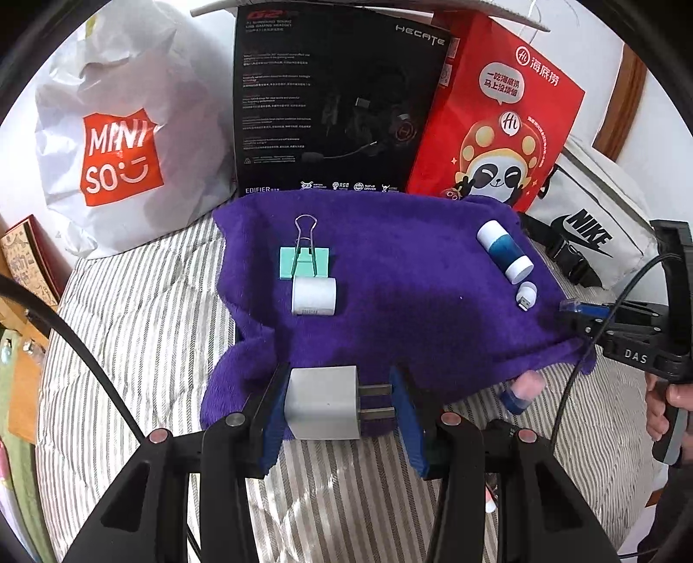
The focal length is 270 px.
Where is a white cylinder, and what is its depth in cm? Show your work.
Position in the image: (314, 296)
Endpoints: (292, 295), (335, 296)
Size in the image = √((335 - 292)² + (296 - 295)²) = 43 px
Real size ≈ 3.1 cm
Depth = focal length × real size / size in the image = 270 × 3.1 / 43 = 19.5 cm
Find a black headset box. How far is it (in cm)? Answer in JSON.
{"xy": [335, 86], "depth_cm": 19.5}
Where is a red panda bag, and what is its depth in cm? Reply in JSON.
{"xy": [503, 110], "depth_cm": 21.0}
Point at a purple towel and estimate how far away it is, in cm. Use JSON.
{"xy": [422, 296], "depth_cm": 23.3}
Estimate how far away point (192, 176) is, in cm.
20.7
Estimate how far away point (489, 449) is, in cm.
6.4
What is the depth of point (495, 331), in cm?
22.2
